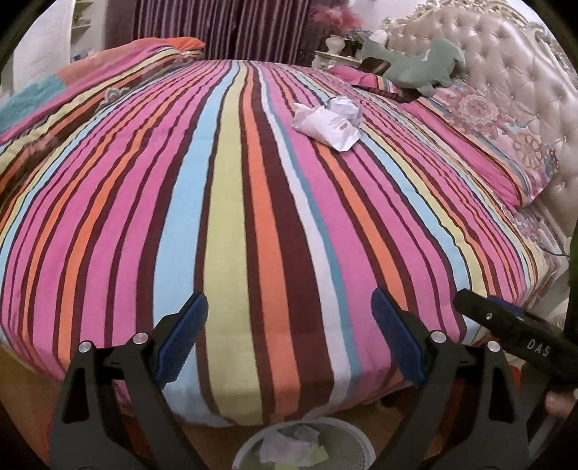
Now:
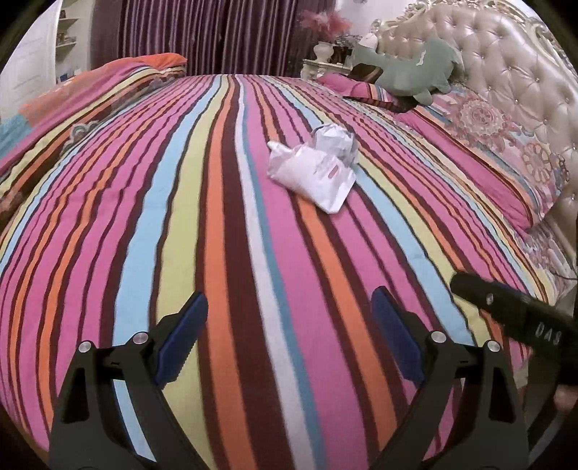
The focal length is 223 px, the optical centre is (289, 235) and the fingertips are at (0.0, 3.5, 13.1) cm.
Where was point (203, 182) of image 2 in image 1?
[242, 127]
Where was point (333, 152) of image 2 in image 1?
[343, 115]
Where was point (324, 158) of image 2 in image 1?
[336, 117]
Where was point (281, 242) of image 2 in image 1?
[309, 171]
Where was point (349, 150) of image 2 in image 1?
[355, 116]
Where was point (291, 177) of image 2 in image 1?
[311, 126]
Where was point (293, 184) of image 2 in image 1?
[312, 131]
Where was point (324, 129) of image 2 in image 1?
[336, 99]
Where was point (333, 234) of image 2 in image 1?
[343, 164]
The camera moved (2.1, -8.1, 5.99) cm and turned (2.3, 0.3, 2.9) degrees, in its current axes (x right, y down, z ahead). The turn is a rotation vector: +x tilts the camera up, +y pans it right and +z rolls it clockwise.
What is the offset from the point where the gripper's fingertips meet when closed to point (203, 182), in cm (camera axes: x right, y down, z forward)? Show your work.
Same point in image 1: (242, 127)
Lens distortion: too large to triangulate
Depth ~ 24.1 cm
Right of the camera ~ -9.9 cm
Down from the camera ~ -6.2 cm
Offset = (right, down, depth) - fingertips = (-9.9, -6.2, 24.1) - (0.0, 3.5, 13.1) = (-9.9, -9.7, 11.0) cm
Would the fingertips close on that exact spot? no
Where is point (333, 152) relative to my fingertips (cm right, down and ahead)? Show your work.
Same point in image 1: (343, 115)
Lens distortion: too large to triangulate
Depth ~ 27.2 cm
Right of the camera ~ 5.8 cm
Down from the camera ~ -10.9 cm
Offset = (right, down, depth) - fingertips = (5.8, -10.9, 27.2) - (0.0, 3.5, 13.1) = (5.8, -14.4, 14.1) cm
Would the fingertips close on that exact spot? no
